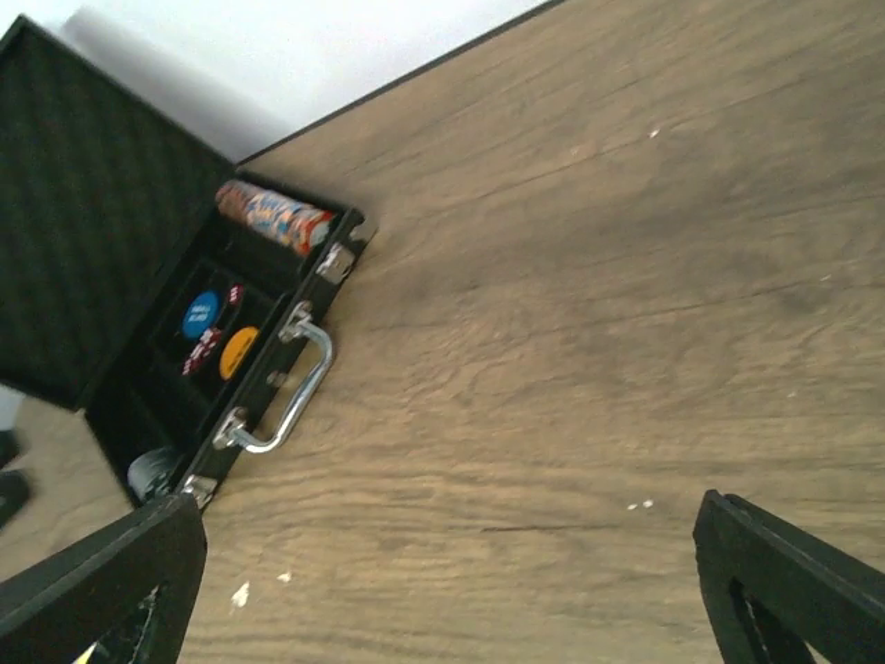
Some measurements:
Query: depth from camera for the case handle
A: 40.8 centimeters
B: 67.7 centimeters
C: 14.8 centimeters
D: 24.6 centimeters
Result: A
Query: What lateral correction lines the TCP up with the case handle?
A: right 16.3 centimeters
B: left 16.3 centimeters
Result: B
